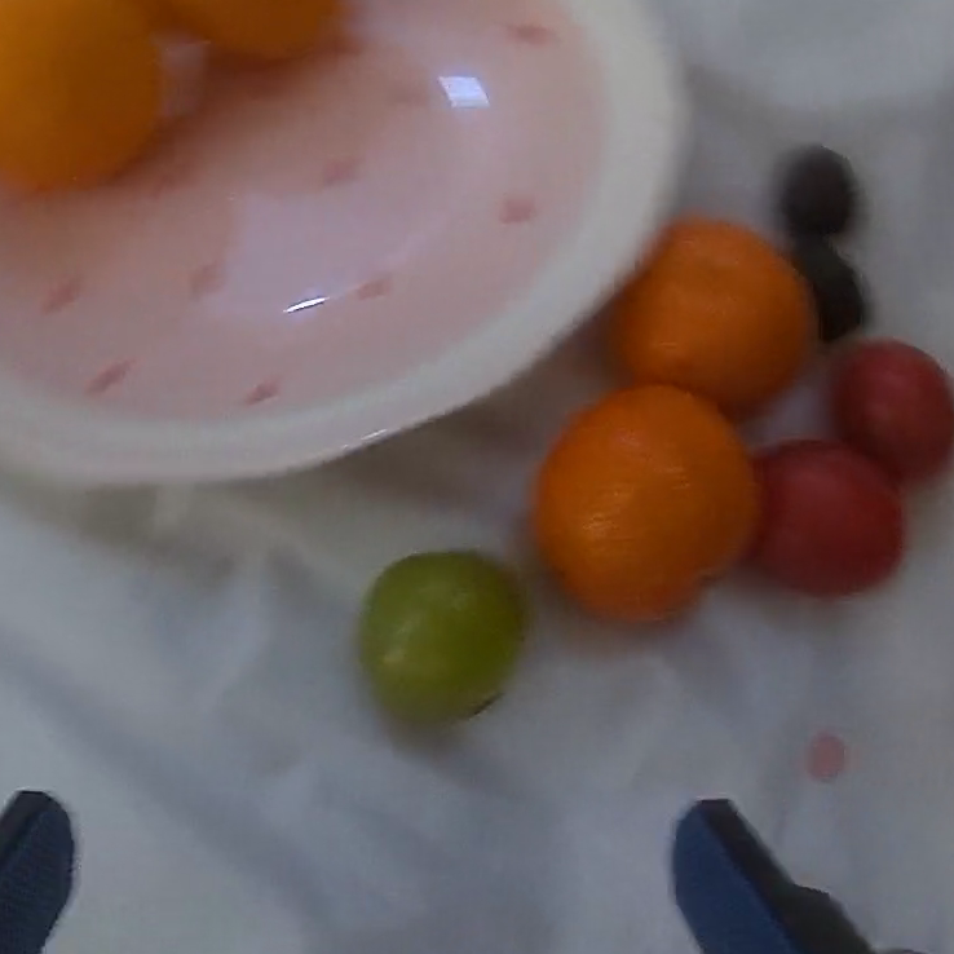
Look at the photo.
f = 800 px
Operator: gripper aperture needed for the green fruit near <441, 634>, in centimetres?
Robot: 3.0 cm.
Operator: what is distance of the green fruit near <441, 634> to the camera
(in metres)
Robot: 0.139 m.
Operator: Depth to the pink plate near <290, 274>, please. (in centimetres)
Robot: 17.3 cm.
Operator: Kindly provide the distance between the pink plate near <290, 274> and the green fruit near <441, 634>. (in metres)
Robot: 0.092 m.
